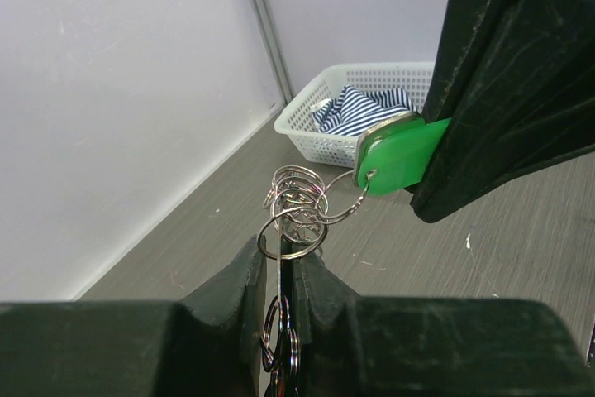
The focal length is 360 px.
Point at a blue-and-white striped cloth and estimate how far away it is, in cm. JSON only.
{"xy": [359, 109], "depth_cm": 73.5}
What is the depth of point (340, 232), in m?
0.595
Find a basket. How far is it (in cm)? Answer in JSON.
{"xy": [327, 149], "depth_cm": 66.9}
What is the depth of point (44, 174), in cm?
59.8
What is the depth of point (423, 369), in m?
0.030
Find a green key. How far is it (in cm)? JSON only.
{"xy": [395, 146], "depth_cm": 9.3}
